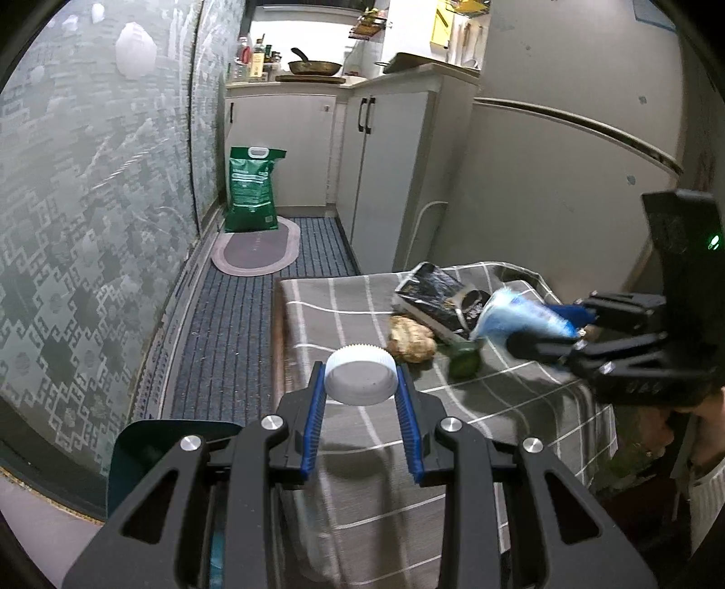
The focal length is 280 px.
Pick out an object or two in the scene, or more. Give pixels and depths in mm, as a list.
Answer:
- fridge wall (544,190): 292 mm
- checked cloth (476,407): 167 mm
- white lid (361,375): 108 mm

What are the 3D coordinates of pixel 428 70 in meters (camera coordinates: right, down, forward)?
(0.136, -0.457, 0.400)

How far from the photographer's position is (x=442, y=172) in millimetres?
526

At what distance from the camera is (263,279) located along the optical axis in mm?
985

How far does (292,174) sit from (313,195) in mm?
161

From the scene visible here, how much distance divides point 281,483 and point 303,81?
1464mm

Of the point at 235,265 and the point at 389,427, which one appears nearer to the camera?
the point at 389,427

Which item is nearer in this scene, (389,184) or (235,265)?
(389,184)

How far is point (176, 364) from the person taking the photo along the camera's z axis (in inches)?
24.64

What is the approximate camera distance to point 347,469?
0.388ft

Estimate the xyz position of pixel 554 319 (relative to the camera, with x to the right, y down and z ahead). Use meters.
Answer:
(0.126, 0.012, 0.148)

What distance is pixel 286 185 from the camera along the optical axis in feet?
4.304

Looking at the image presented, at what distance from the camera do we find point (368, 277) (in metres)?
0.253

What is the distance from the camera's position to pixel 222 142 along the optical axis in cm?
113.3

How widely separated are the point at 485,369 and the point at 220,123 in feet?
4.894

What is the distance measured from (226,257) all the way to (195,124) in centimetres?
57.9

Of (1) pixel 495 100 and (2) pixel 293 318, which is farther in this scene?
(1) pixel 495 100

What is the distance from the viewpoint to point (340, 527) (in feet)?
0.330
